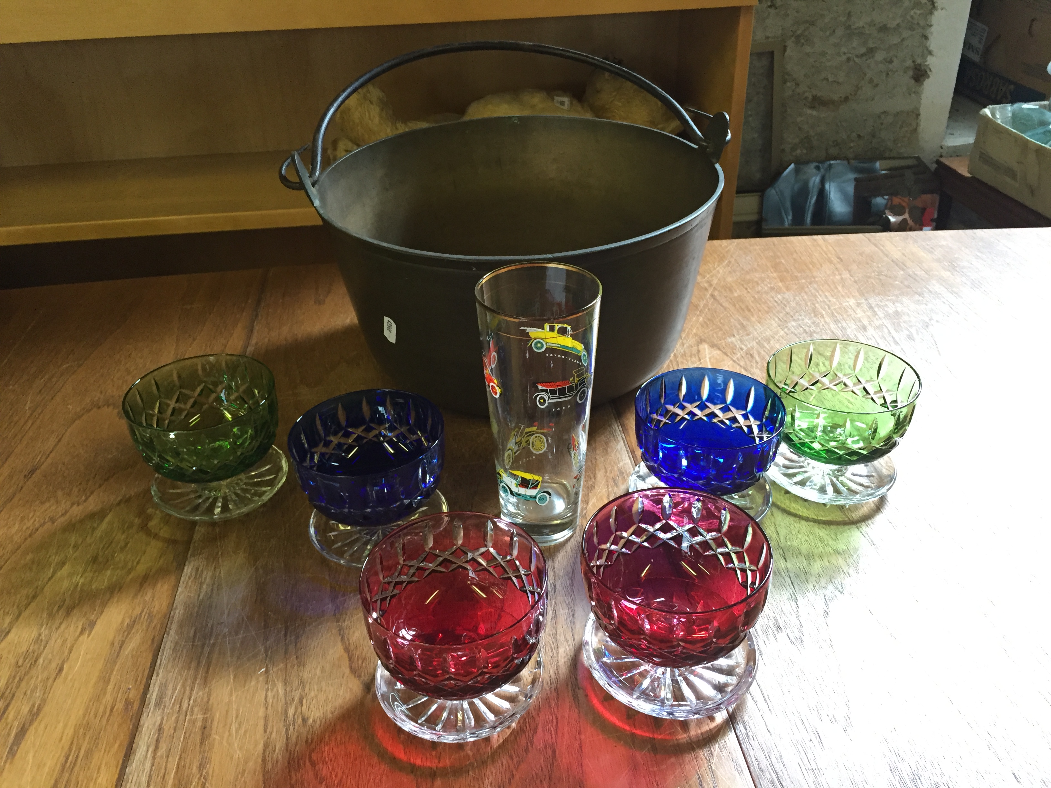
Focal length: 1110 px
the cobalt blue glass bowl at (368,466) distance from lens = 64.7 centimetres
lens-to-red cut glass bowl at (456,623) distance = 55.6 centimetres
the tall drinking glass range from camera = 58.8 centimetres
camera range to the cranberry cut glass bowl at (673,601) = 56.1 centimetres
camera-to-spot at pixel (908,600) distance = 57.9 centimetres
